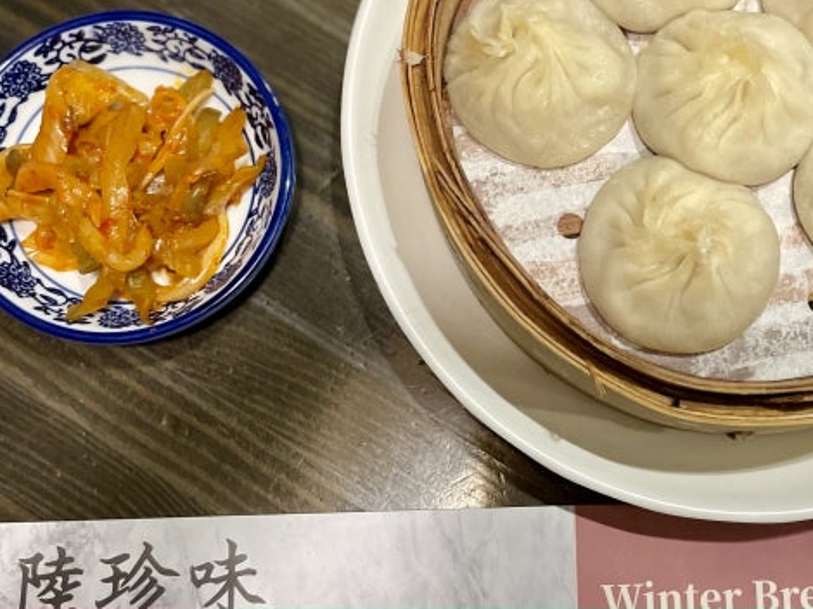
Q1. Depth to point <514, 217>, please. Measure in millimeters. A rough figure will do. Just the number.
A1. 478

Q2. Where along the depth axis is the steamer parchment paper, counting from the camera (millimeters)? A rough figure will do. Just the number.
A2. 478

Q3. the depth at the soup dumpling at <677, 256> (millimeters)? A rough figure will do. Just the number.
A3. 454

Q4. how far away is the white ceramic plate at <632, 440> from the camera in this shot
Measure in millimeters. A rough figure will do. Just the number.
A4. 469

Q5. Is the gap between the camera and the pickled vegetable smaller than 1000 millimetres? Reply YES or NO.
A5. YES

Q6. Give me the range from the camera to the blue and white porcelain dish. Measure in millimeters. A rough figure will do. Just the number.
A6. 512

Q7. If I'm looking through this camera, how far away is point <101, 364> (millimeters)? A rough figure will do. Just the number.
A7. 515

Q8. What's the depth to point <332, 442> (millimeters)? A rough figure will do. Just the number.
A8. 511

